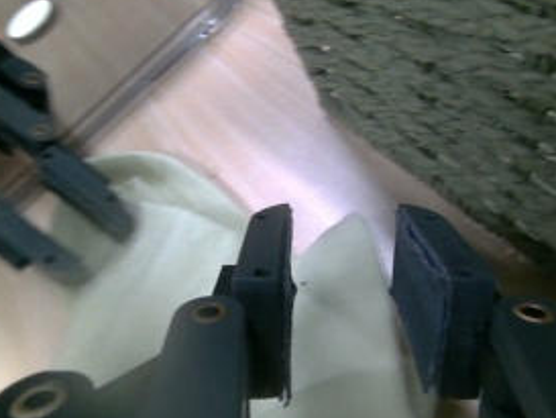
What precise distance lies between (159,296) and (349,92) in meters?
0.098

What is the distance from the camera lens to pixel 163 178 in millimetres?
191

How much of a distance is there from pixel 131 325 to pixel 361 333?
8.9 centimetres

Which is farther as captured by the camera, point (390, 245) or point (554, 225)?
point (390, 245)

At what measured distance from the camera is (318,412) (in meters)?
0.107

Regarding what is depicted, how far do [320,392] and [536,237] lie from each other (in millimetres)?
68

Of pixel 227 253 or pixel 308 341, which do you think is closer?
pixel 308 341

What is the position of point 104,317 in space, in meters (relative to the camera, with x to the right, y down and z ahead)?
(-0.065, 0.041, 0.169)

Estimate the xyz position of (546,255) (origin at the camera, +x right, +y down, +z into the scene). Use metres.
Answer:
(0.071, 0.012, 0.111)

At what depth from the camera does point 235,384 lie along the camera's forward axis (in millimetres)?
55

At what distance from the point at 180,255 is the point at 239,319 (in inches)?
4.10

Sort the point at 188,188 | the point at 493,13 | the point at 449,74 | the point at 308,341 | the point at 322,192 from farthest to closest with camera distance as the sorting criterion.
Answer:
the point at 188,188 → the point at 322,192 → the point at 308,341 → the point at 449,74 → the point at 493,13

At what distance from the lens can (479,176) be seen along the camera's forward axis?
11.2 cm

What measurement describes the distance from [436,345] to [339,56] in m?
0.090

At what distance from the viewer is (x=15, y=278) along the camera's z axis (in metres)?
0.204

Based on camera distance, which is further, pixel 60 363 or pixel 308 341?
pixel 60 363

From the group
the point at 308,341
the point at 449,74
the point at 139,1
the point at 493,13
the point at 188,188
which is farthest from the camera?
the point at 139,1

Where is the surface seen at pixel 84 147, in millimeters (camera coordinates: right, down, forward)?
(-97, -31, 227)

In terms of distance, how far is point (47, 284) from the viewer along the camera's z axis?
19.4 cm

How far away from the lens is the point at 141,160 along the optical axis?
19.8cm

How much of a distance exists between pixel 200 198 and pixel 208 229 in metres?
0.017

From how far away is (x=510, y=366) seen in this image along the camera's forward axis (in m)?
0.059

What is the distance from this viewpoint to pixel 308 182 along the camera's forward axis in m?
0.165
